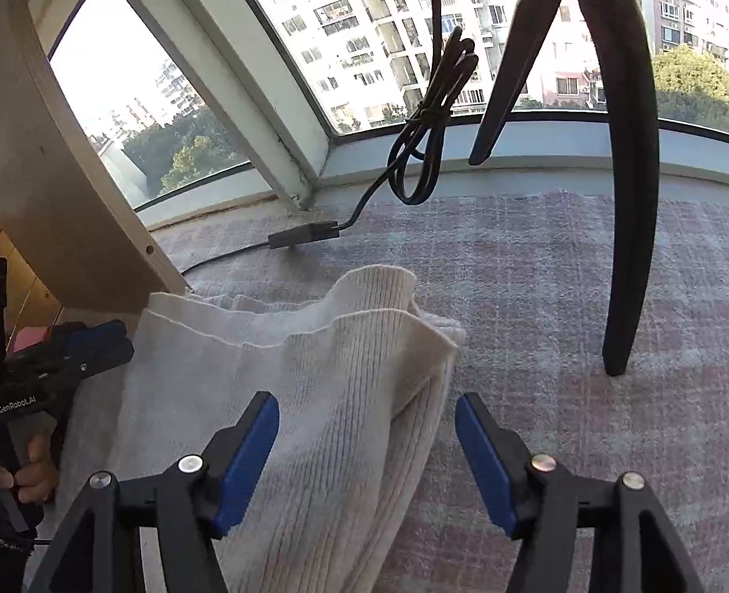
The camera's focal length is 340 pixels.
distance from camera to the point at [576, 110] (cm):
18.9
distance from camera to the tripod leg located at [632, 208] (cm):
8.3
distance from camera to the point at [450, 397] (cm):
15.3
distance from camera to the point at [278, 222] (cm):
28.1
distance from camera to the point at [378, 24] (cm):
18.1
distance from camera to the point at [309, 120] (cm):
25.2
